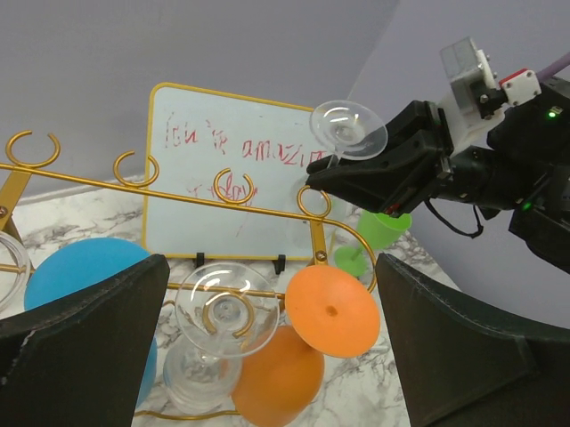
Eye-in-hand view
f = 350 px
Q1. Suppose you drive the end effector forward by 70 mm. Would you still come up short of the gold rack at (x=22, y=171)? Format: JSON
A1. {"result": true}

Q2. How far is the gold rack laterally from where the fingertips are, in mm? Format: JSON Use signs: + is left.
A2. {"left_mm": 184}

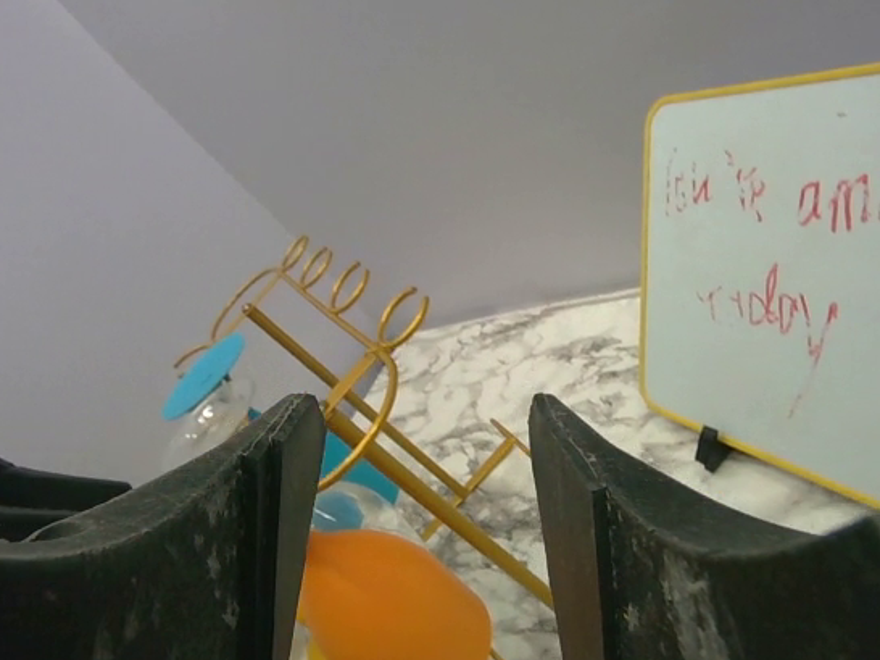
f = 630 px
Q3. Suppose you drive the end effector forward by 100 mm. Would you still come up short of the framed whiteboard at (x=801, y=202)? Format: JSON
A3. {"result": true}

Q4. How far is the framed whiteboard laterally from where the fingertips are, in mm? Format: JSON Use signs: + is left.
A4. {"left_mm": -249}

